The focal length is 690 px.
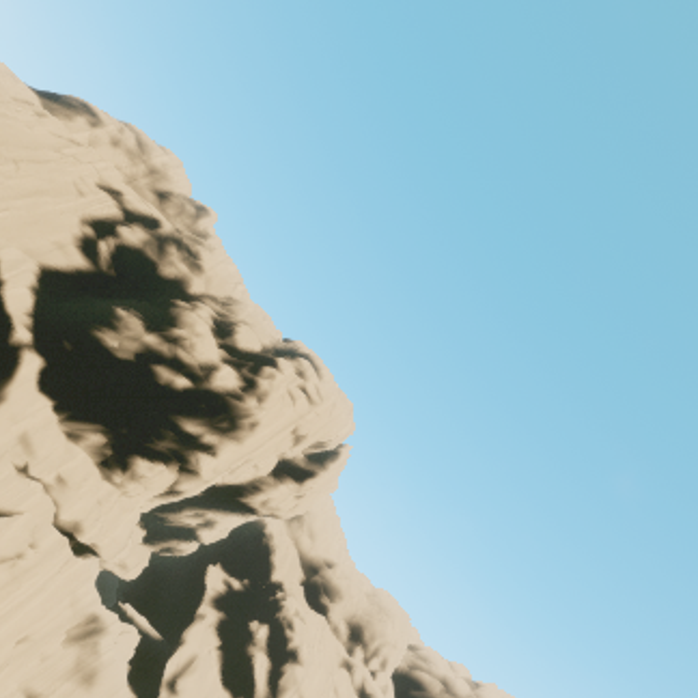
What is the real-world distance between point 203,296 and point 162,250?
14.1 ft

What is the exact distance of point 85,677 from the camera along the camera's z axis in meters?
39.2

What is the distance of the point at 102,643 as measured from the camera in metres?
39.1

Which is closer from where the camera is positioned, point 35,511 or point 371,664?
point 35,511

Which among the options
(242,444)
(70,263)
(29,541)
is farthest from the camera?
(70,263)

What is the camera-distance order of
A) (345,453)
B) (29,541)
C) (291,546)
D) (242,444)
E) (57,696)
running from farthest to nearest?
(291,546)
(345,453)
(242,444)
(57,696)
(29,541)

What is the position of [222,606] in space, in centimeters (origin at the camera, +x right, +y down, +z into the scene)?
(-1021, 2150, 5785)

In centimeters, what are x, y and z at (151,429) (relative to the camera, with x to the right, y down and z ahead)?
(-1139, 495, 4244)

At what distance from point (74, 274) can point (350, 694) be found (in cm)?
3926

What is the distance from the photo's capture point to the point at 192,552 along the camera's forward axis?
63.7 meters

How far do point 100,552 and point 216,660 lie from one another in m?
17.8

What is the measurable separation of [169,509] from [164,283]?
1606cm

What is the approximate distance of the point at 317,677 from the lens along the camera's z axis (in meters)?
54.7

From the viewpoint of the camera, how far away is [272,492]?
49.6 meters

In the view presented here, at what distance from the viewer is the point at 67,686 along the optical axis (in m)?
38.7

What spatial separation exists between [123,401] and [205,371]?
488cm

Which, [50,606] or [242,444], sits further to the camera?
[242,444]

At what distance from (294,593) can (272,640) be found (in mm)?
6753

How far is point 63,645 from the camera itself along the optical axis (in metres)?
38.0

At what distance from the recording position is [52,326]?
136 ft

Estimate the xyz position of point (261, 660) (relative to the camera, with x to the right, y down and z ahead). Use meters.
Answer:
(-6.53, 24.01, 52.88)

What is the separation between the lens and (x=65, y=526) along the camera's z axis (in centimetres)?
3755
